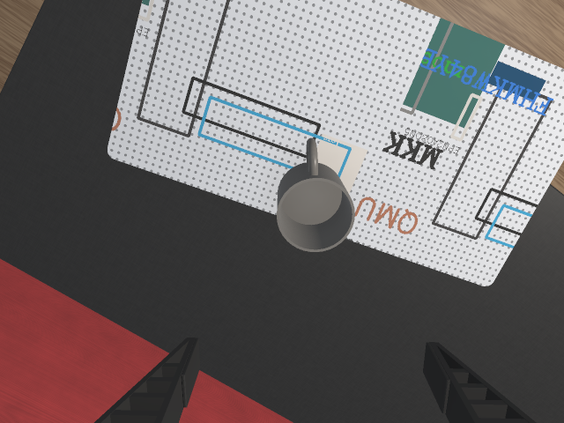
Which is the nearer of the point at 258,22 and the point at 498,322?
the point at 258,22

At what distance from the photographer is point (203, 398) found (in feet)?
2.755

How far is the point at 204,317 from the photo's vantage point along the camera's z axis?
0.601 metres

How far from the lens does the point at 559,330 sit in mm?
608

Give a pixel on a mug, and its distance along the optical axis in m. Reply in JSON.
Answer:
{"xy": [314, 205], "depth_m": 0.543}

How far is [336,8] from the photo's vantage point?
1.558 ft

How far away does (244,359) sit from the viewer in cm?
62.3

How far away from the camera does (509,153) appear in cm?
52.6

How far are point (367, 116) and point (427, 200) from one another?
0.448ft

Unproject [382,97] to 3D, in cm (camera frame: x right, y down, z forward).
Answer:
(12.1, -13.7, 50.5)

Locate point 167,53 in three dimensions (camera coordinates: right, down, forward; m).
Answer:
(-0.133, -0.184, 0.489)

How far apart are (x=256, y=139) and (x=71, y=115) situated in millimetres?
228

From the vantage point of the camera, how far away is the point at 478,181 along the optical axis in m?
0.537

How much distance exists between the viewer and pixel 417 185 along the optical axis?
539 mm

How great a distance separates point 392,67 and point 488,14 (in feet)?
3.331

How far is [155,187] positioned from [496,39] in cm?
122.1

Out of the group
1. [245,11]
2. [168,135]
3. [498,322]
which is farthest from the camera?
[498,322]

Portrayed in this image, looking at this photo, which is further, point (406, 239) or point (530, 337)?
point (530, 337)
